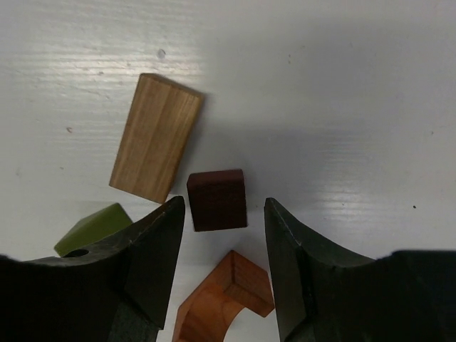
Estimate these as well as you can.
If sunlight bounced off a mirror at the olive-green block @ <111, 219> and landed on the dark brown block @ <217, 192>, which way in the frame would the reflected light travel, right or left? right
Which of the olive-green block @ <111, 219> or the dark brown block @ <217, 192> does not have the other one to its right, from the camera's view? the dark brown block
